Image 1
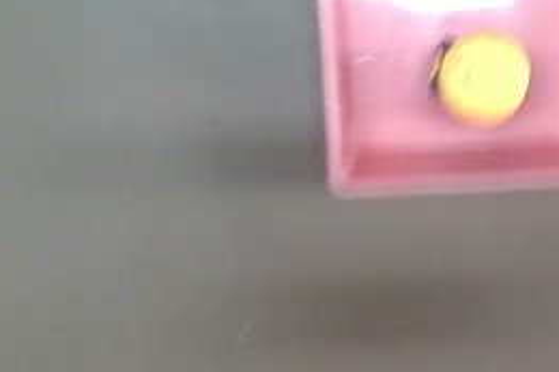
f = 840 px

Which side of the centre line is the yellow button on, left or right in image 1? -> right
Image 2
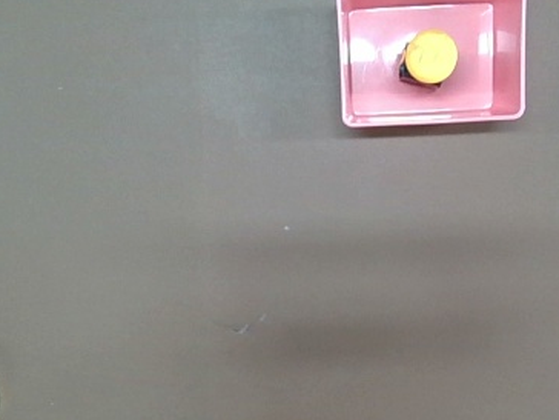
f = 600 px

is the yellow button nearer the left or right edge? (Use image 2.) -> right
